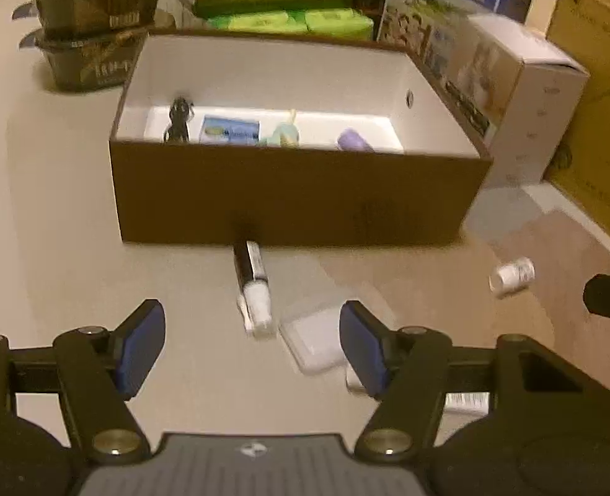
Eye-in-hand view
Seen from the camera, the spot at pixel (x=452, y=278) lies at a depth of 46 cm.
Seen from the camera, the spot at pixel (x=117, y=285) lies at a depth of 38 cm.
In camera coordinates, the spot at pixel (x=357, y=221) has a depth of 43 cm.
Seen from the camera, the spot at pixel (x=230, y=358) lies at a depth of 36 cm.
The spot at pixel (x=186, y=287) lies at roughly 40 cm from the camera.
Judging by eye, the spot at pixel (x=481, y=295) is 45 cm from the camera.
Looking through the camera, the spot at pixel (x=190, y=345) is about 36 cm away.
